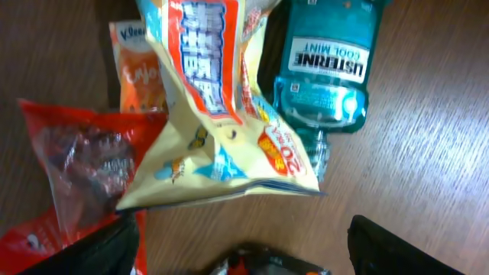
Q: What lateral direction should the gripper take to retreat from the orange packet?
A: Right.
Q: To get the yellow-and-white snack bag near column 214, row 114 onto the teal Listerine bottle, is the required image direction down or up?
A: Up.
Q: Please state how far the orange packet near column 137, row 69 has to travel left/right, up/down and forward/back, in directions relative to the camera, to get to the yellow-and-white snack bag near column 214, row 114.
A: Right by 61 mm / down by 37 mm / back by 41 mm.
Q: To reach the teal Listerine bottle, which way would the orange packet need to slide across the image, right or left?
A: Right.
